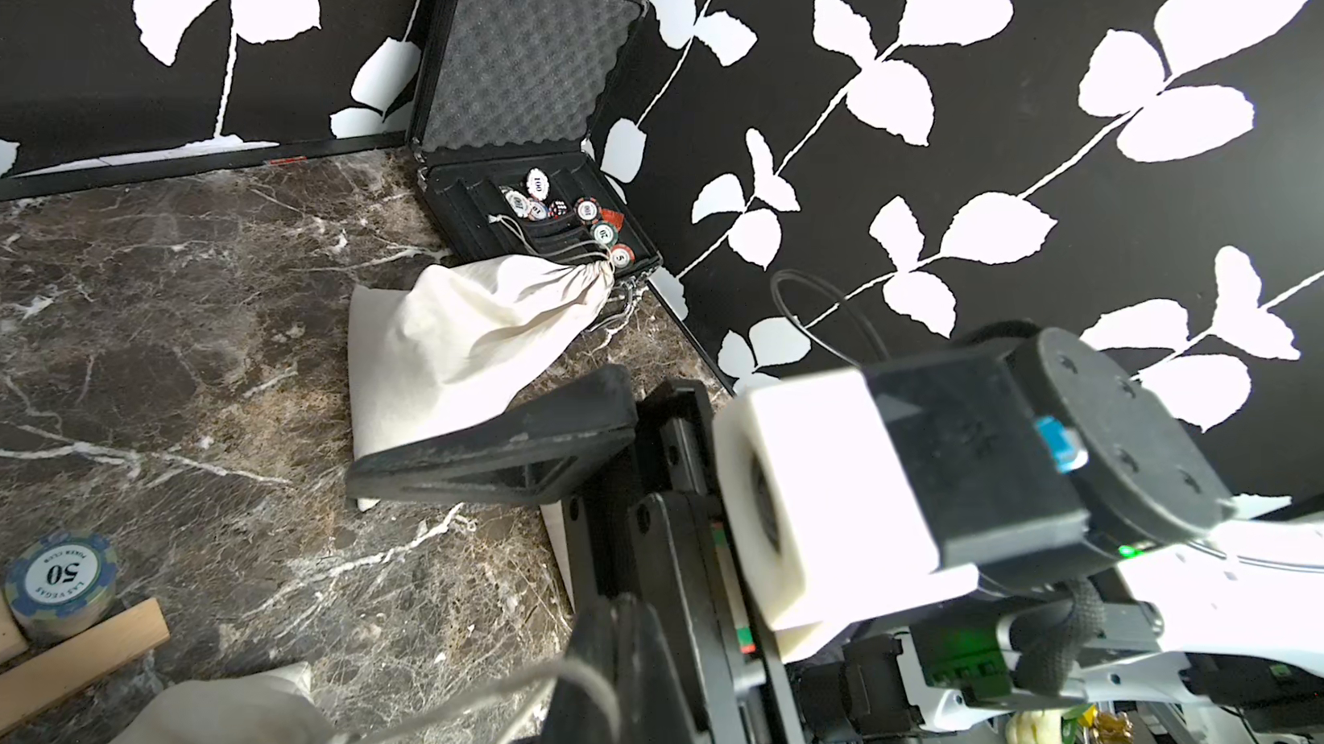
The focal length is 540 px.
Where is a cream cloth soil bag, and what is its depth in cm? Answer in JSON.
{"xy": [450, 345], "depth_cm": 44.8}
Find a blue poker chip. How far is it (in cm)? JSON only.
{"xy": [59, 586], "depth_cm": 27.2}
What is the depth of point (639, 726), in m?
0.066
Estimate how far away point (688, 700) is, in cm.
12.5
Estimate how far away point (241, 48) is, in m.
0.477
